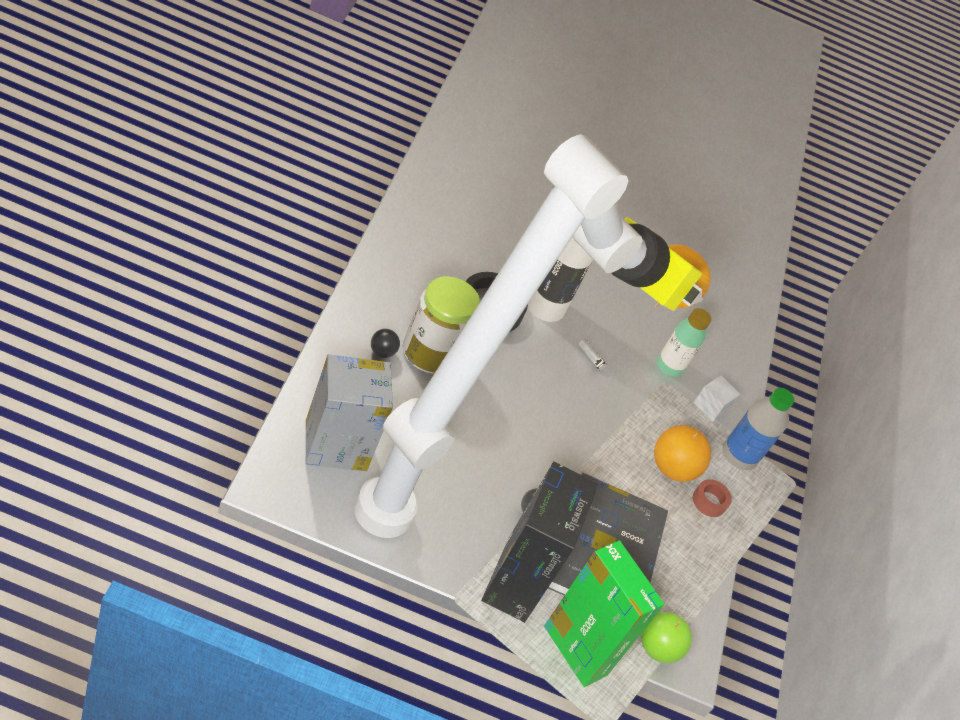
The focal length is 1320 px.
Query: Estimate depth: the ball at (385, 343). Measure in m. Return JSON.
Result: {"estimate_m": 1.76}
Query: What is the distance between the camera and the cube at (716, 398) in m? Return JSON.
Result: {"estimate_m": 1.87}
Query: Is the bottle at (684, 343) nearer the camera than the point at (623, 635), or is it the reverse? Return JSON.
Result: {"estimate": "point at (623, 635)"}
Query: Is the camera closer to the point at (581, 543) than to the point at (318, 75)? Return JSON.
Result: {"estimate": true}
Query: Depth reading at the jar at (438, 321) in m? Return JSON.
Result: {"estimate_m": 1.72}
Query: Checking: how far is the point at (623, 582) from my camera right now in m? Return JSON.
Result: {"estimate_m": 1.45}
